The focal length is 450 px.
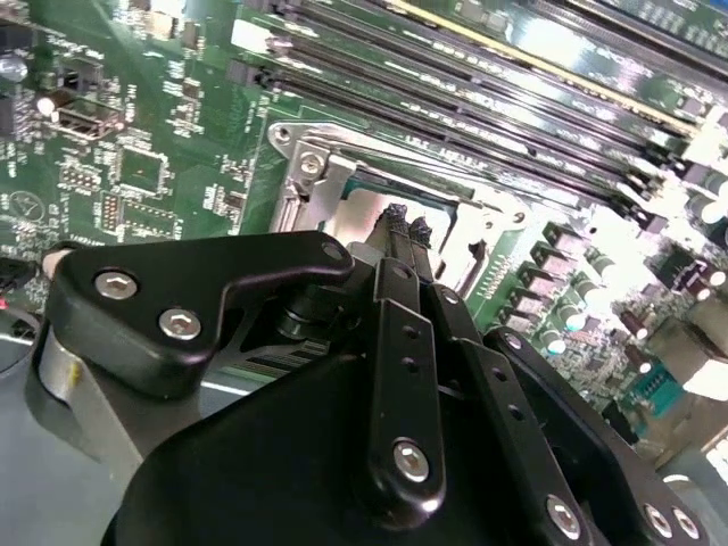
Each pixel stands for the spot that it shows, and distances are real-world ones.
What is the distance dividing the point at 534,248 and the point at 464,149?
53mm

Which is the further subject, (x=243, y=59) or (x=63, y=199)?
(x=63, y=199)

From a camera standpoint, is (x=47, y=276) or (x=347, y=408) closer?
(x=347, y=408)

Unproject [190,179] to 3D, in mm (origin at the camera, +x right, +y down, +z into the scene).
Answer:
(-63, -34, 165)

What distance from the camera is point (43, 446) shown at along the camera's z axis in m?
0.162

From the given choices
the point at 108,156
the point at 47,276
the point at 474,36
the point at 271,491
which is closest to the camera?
the point at 271,491

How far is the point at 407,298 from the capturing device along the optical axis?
0.109m

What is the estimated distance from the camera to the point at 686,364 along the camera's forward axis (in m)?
0.187

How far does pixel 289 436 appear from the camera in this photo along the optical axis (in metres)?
0.066

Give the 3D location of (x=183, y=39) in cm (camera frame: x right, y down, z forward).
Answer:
(-5.6, -7.3, 14.1)

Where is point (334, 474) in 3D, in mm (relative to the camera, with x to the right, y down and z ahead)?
(-4, 29, 63)

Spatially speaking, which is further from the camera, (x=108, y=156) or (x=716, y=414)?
(x=716, y=414)

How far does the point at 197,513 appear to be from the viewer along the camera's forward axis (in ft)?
0.167

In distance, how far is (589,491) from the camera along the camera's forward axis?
88 millimetres

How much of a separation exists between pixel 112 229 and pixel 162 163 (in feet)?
0.120

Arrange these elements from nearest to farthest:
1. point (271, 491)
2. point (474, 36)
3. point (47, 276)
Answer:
point (271, 491) < point (474, 36) < point (47, 276)

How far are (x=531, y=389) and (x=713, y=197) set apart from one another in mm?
122

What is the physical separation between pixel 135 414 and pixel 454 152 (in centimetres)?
13.0

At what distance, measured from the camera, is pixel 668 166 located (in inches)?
5.99

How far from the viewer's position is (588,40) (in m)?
0.141

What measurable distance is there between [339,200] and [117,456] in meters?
0.114

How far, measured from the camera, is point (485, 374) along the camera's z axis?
90 millimetres

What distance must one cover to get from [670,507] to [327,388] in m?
0.067
